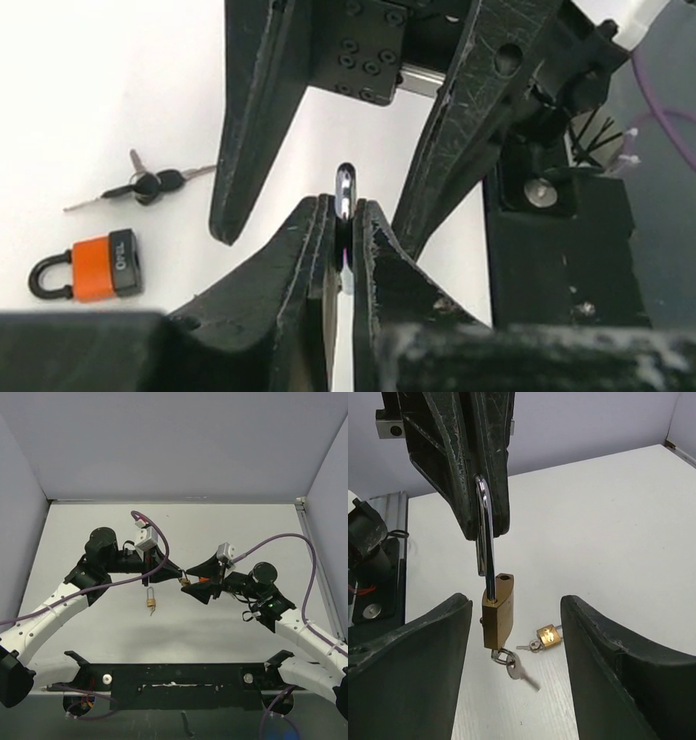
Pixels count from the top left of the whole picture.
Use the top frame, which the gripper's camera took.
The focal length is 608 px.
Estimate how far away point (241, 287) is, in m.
0.089
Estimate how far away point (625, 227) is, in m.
0.541
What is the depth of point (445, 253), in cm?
49.7
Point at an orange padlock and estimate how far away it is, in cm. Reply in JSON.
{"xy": [108, 267], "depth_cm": 41.7}
